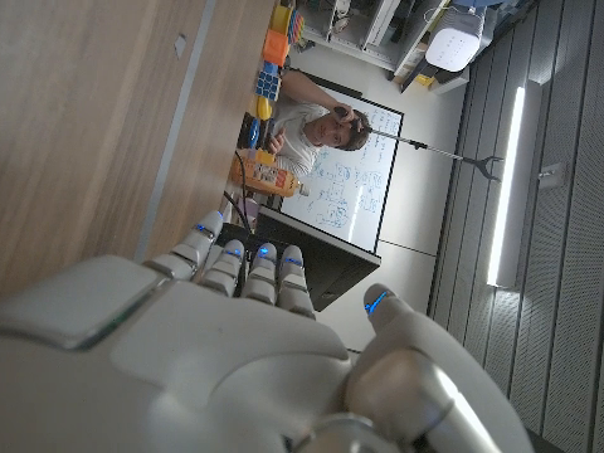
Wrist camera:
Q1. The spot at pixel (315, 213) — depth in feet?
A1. About 6.6ft.

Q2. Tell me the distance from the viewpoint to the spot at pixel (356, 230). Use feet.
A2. About 6.7ft.

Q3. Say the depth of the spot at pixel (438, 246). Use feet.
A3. About 7.7ft.

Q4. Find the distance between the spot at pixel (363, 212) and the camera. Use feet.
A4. About 6.7ft.

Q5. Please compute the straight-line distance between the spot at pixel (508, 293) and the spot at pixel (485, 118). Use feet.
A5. About 4.3ft.

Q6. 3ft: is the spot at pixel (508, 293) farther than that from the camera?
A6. Yes.

